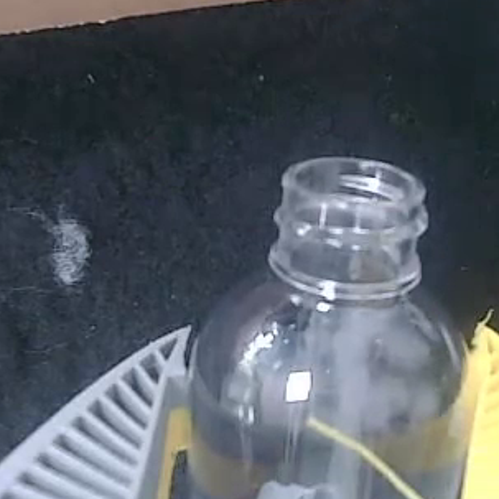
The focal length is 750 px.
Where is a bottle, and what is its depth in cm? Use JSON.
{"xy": [333, 340], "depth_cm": 10.5}
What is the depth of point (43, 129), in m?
0.157
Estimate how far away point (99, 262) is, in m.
0.157
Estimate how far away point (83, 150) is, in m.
0.158
